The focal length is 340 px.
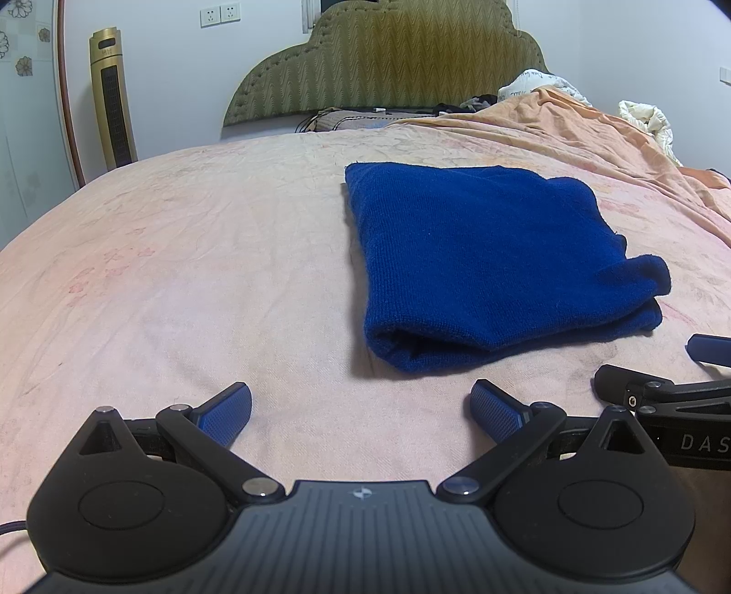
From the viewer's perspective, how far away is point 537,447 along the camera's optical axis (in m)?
0.07

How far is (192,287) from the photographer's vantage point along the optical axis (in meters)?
0.21

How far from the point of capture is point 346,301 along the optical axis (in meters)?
0.19

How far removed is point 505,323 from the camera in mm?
149

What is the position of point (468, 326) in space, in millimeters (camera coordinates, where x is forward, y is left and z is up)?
(142, -48, -10)

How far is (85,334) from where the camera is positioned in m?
0.17

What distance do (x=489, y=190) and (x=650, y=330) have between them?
0.16 meters

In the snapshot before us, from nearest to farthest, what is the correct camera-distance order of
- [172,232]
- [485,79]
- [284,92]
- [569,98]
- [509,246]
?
[509,246] → [172,232] → [569,98] → [284,92] → [485,79]

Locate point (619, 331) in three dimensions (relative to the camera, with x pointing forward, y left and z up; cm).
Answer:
(15.5, -15.2, -1.7)

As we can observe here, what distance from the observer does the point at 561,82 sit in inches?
28.85

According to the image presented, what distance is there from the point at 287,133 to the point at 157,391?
1459mm

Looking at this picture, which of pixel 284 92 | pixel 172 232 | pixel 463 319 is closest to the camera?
pixel 463 319

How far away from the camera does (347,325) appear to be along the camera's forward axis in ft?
0.58

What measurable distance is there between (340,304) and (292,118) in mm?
1412

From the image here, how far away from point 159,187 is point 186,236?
8.51 inches

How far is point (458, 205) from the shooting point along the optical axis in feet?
0.71

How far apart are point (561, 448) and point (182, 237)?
0.31 m

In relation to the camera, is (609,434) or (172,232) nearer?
(609,434)

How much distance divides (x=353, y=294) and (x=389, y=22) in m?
1.56

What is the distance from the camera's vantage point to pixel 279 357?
0.16 meters

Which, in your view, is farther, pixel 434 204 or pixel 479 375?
pixel 434 204

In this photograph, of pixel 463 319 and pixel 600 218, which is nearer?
pixel 463 319

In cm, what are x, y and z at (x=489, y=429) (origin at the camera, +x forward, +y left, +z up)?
(11.5, -4.9, -4.8)
